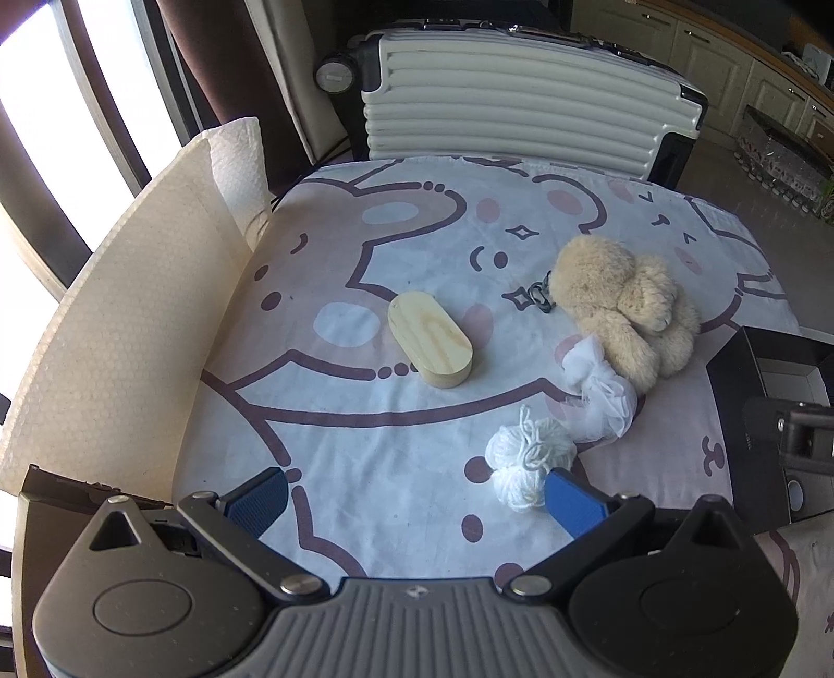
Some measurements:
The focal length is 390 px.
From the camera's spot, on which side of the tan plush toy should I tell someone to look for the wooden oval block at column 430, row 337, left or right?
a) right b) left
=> b)
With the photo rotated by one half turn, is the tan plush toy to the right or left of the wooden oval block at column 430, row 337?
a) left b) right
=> a)
